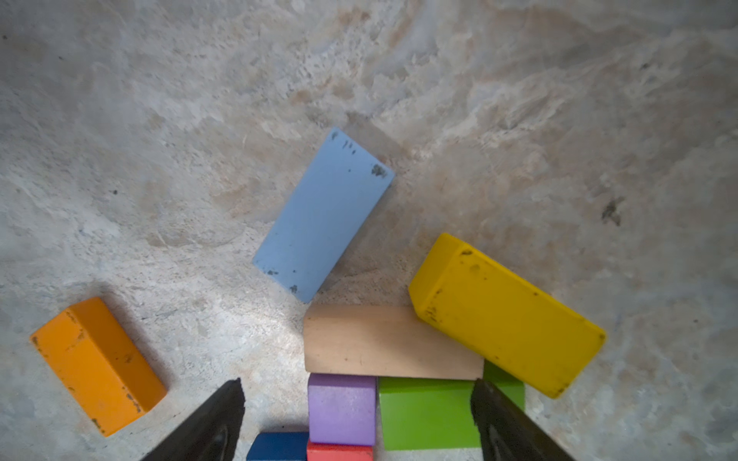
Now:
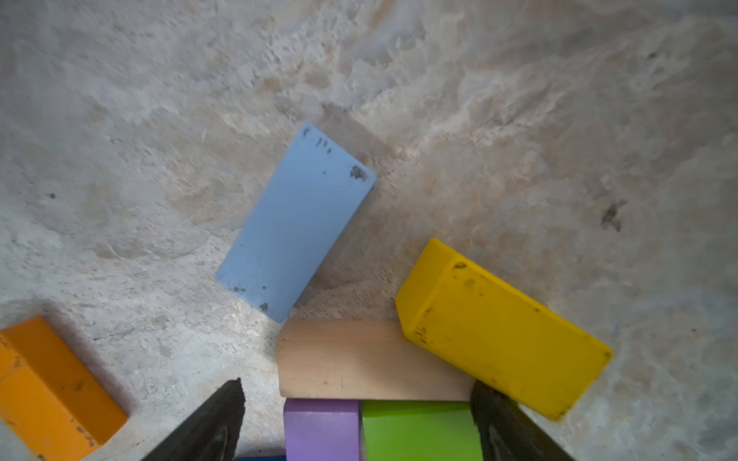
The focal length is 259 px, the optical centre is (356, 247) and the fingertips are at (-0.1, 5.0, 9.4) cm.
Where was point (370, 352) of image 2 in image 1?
[386, 332]
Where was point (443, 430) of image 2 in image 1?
[455, 408]
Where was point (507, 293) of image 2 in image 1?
[509, 278]
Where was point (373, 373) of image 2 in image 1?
[389, 352]
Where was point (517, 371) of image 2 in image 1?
[518, 349]
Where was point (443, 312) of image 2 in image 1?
[452, 293]
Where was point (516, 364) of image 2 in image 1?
[518, 342]
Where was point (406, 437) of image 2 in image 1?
[419, 413]
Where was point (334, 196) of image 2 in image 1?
[356, 192]
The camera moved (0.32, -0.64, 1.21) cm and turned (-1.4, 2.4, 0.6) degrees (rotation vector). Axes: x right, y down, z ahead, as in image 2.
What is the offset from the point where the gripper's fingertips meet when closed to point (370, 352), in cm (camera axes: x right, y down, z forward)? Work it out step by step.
Match in image 1: (386, 332)
Lens distortion: small
Without the rotation = (386, 332) rotated by (1.4, -2.4, -0.6) degrees = (376, 324)
Parallax in y = 324 - 352 = -28 px
Pixels from centre = 324 - 247 = 77 px
Depth = (focal length · move down - pixels from centre · move ahead) / parallax = (259 · (-0.64) - 77 · 1.21) / (-28) = (-165.76 - 93.17) / (-28) = -258.93 / (-28) = 9.2 cm
Right of the camera ≈ 0.5 cm
Down from the camera ≈ 3.5 cm
Offset = (right, down, depth) - fingertips = (0.5, 3.5, 9.2) - (-0.1, 5.0, 9.4) = (0.6, -1.5, -0.2) cm
Would closing now pinch that exact spot? maybe
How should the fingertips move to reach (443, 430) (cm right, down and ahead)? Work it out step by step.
Match in image 1: (455, 408)
Lens distortion: small
Without the rotation = (455, 408) rotated by (1.4, -2.4, -0.6) degrees = (443, 396)
Parallax in y = 396 - 430 = -34 px
Pixels from centre = 396 - 247 = 149 px
Depth = (focal length · move down - pixels from centre · move ahead) / parallax = (259 · (-0.64) - 149 · 1.21) / (-34) = (-165.76 - 180.29) / (-34) = -346.05 / (-34) = 10.2 cm
Right of the camera ≈ 3.5 cm
Down from the camera ≈ 6.7 cm
Offset = (right, down, depth) - fingertips = (3.5, 6.7, 10.2) - (-0.1, 5.0, 9.4) = (3.6, 1.7, 0.8) cm
Would closing now pinch that exact spot? no
